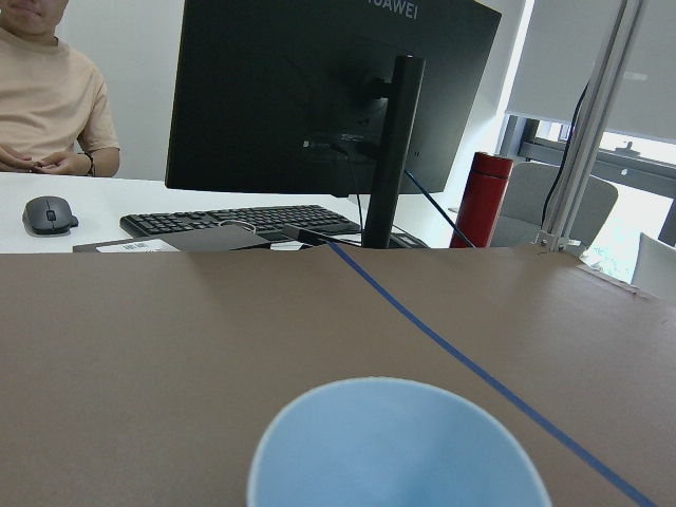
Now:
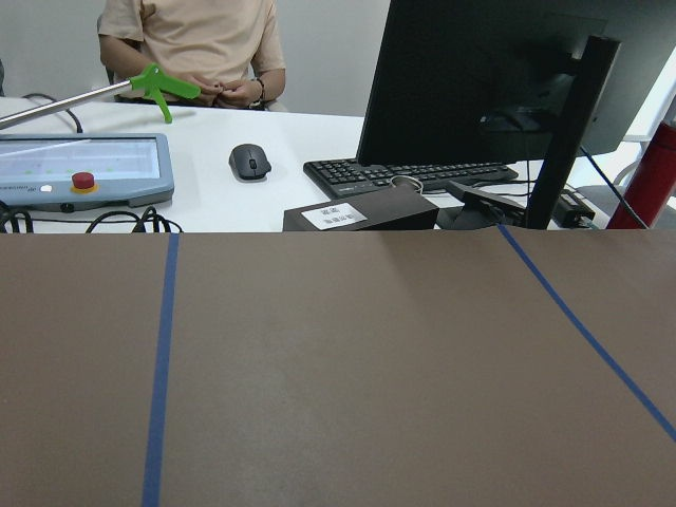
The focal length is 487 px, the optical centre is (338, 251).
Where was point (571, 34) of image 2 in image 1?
[381, 60]
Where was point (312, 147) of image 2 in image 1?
[135, 205]
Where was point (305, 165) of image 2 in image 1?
[122, 219]
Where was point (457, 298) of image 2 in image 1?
[278, 308]
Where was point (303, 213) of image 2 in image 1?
[99, 248]
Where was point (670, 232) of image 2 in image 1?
[502, 249]
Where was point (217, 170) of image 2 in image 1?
[3, 225]
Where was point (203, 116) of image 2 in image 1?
[0, 178]
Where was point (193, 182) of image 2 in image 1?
out of view
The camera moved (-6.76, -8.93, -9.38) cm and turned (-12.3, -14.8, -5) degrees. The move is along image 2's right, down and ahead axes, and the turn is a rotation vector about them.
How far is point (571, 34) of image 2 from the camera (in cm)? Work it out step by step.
Same point in image 1: (381, 60)
Lens distortion: small
Corrected for the turn = (381, 60) rotated by (12.3, 14.8, 5) degrees = (554, -82)
Shift in y = -82 − 34 = -116 px
Pixels from centre = -82 − 251 = -333 px
Depth = (focal length × move down − pixels from centre × move ahead) / shift = (487 × (-8.93) − (-333) × (-9.38)) / (-116) = (-4348.91 − 3123.54) / (-116) = -7472.45 / (-116) = 64.4 cm
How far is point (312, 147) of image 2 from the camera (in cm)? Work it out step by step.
Same point in image 1: (135, 205)
Lens distortion: small
Corrected for the turn = (135, 205) rotated by (12.3, 14.8, 5) degrees = (275, 90)
Shift in y = 90 − 147 = -57 px
Pixels from centre = 90 − 251 = -161 px
Depth = (focal length × move down − pixels from centre × move ahead) / shift = (487 × (-8.93) − (-161) × (-9.38)) / (-57) = (-4348.91 − 1510.18) / (-57) = -5859.09 / (-57) = 102.8 cm
